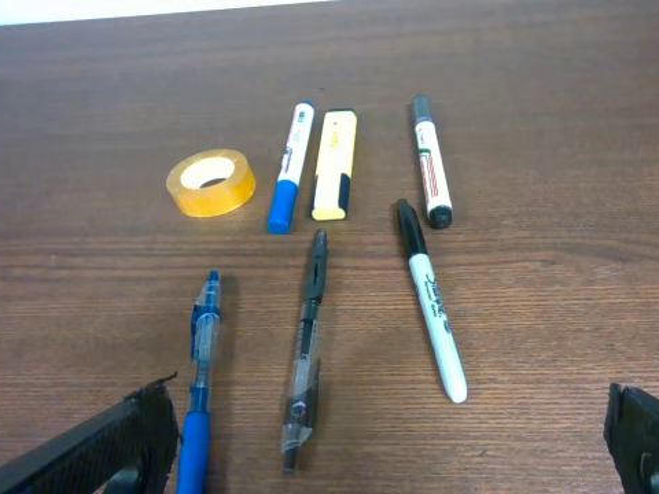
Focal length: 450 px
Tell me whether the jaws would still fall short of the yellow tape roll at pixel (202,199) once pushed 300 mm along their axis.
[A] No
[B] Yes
A
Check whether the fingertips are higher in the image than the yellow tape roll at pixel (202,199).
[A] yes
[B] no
B
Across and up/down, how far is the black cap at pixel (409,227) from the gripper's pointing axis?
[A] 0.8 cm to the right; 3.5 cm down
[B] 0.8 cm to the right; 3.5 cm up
A
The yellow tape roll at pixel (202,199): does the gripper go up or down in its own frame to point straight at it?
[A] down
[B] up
A
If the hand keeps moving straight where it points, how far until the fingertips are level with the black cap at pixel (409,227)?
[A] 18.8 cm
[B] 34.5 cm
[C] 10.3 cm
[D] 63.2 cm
A
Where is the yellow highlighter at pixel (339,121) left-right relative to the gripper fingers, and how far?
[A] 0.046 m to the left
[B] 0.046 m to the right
A
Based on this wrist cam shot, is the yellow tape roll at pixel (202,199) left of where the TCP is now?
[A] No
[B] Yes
B
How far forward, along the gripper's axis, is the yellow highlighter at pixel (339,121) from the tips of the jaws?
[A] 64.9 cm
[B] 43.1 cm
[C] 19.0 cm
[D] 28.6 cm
D
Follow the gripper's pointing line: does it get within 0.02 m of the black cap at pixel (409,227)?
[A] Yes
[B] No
B
